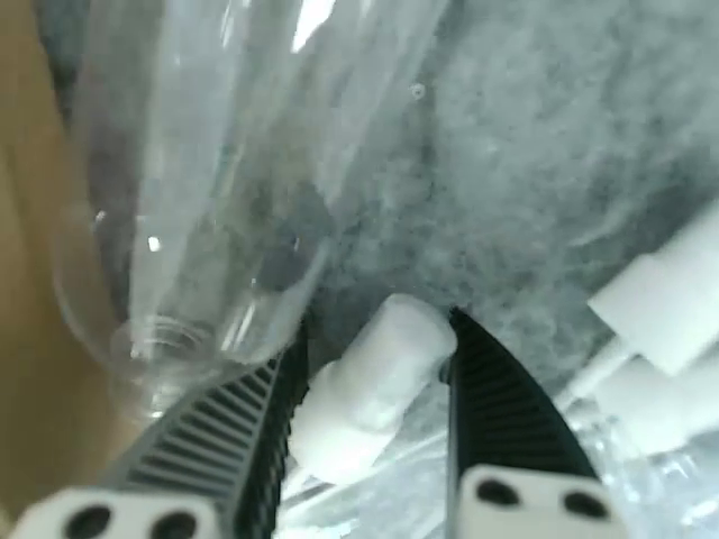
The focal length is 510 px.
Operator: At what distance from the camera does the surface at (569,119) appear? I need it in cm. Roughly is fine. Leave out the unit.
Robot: 10
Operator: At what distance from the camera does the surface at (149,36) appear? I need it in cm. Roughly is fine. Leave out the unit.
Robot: 9
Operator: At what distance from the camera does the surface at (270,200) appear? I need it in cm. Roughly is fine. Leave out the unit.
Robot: 12
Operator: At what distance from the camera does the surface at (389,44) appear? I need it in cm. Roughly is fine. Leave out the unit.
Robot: 9
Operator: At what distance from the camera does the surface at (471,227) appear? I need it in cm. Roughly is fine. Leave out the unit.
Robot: 11
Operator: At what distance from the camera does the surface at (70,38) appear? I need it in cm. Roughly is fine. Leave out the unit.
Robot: 9
